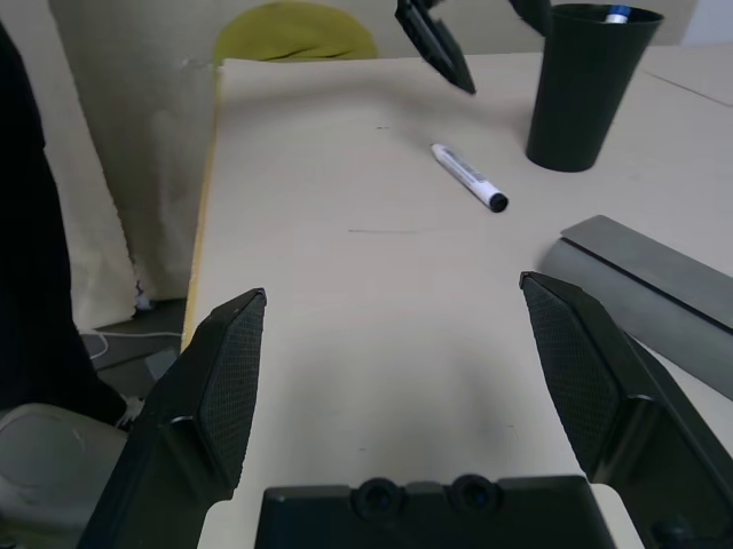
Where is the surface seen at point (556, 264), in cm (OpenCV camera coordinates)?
(11.5, -0.6, 26.5)

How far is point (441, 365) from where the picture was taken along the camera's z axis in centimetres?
23.2

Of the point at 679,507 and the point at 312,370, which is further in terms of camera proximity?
the point at 312,370

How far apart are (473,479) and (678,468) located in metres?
0.036

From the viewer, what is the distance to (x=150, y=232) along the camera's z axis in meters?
1.209

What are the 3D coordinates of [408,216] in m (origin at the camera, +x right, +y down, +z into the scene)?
(0.036, -0.043, 0.340)

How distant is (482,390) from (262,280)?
0.477 ft

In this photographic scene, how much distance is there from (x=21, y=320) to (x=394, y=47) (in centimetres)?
88.5

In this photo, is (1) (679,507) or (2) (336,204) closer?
(1) (679,507)

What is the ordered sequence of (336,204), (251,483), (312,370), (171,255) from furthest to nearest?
(171,255), (336,204), (312,370), (251,483)

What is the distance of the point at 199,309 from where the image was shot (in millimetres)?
260

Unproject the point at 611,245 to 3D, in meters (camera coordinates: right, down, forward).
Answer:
(0.146, -0.017, 0.261)

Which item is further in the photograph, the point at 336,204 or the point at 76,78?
the point at 76,78

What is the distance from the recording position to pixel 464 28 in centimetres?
105.1

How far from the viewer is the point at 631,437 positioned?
0.080 m

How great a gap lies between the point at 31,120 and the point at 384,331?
1.592 feet

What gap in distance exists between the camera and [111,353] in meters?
1.210

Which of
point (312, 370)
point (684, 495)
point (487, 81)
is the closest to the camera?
point (684, 495)

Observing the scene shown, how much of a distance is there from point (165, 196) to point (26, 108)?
0.695 meters

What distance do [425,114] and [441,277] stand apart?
0.284m

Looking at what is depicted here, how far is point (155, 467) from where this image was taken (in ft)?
0.241

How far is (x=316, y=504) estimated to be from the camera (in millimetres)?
62

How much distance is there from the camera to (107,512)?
6.5 cm
